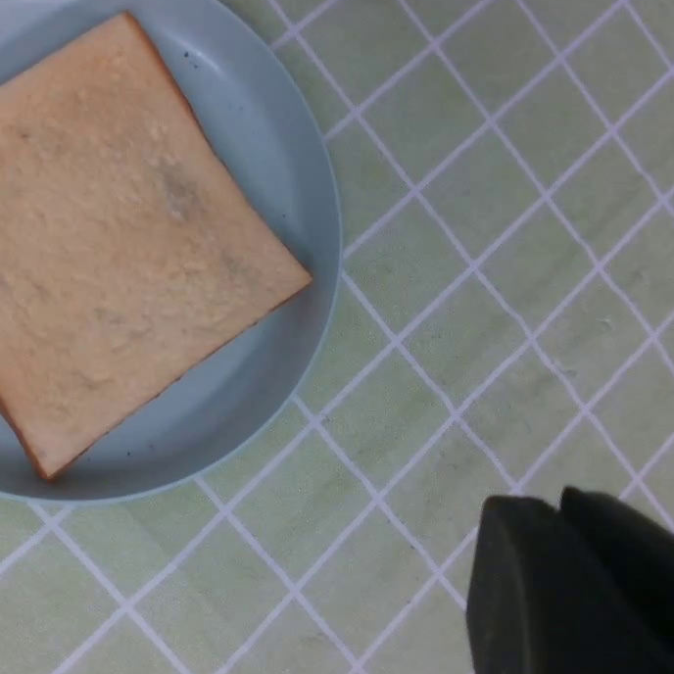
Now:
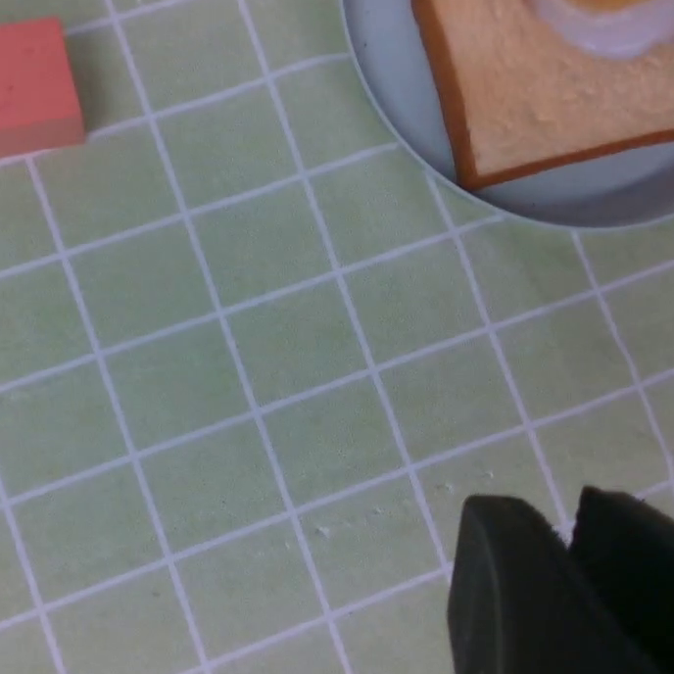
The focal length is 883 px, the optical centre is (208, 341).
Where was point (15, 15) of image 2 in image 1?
out of view
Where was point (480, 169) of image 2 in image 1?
[48, 468]
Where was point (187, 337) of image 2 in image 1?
out of view
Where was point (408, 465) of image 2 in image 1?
out of view
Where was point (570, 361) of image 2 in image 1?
[221, 600]
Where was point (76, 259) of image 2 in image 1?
out of view
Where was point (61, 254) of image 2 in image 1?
out of view
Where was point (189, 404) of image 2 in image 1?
out of view
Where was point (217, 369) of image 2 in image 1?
out of view
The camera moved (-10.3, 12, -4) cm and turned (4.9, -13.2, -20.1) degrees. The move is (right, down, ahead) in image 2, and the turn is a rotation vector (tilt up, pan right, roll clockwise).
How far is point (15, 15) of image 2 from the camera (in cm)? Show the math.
In image 1: out of view, so can't triangulate
Estimated depth ≈ 33.1 cm
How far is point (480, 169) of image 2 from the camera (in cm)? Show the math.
In image 1: (48, 468)
Lens distortion: small
Corrected for the turn = (48, 468) rotated by (-4.9, 13.2, 20.1) degrees = (202, 514)
Shift in y = 514 - 169 = 345 px
Pixels from centre = 514 - 341 = 173 px
Depth = (focal length * move down - pixels from centre * move ahead) / shift = (883 * 12 - 173 * (-4)) / 345 = (10596 - (-692)) / 345 = 11288 / 345 = 32.7 cm
